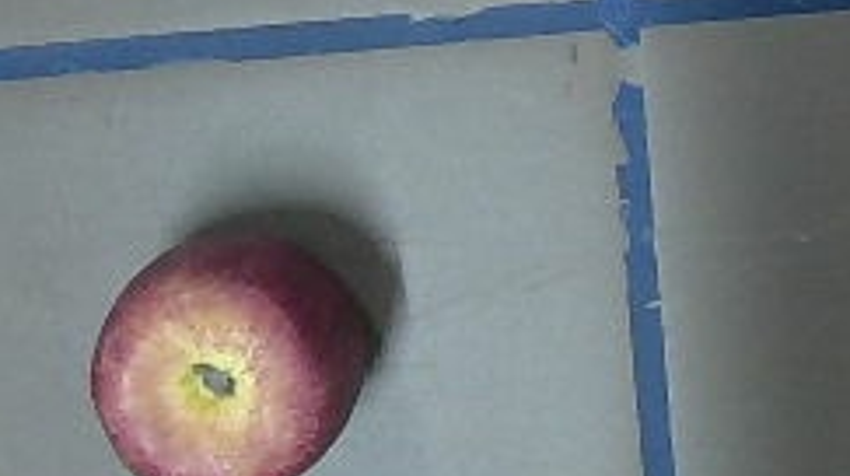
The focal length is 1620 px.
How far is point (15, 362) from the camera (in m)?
0.511
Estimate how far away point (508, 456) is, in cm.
51.1
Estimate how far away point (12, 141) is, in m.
0.502
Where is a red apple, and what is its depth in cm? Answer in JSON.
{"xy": [236, 348], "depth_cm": 44.6}
